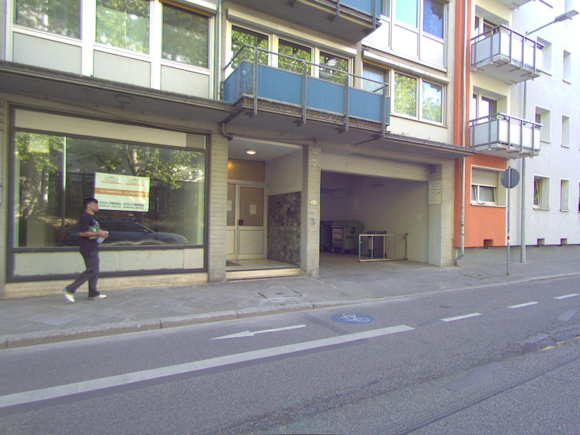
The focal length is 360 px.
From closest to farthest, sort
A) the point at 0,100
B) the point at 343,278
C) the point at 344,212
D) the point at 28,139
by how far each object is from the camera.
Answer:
the point at 0,100 < the point at 28,139 < the point at 343,278 < the point at 344,212

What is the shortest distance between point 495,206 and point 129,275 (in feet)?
41.0

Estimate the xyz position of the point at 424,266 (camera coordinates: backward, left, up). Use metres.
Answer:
(-11.21, -4.31, -1.52)

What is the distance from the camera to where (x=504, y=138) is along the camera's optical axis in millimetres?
11519

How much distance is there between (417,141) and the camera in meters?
10.1

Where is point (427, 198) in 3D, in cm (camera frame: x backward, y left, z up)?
(-1232, -484, 65)

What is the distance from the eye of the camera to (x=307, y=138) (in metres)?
9.45

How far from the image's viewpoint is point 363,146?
10.3 m

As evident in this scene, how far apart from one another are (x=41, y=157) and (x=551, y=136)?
63.2 feet

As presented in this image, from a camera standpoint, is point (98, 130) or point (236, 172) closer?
point (98, 130)

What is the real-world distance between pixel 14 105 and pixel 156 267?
3.81 metres

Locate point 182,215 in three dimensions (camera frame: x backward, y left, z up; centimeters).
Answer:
(-1017, 301, 6)

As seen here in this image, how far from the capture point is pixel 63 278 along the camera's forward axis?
20.0 ft

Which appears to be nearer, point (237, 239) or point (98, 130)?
point (98, 130)

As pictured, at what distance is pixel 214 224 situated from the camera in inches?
327

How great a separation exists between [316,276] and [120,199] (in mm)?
4870

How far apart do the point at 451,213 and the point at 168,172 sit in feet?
32.7

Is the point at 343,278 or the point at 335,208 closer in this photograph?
the point at 343,278

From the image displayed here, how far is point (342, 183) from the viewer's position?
16.3m

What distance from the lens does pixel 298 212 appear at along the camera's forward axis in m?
9.64

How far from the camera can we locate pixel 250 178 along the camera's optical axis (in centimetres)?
1137

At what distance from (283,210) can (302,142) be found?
212 centimetres

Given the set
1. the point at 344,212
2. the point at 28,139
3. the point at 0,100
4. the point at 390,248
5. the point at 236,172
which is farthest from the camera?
the point at 344,212
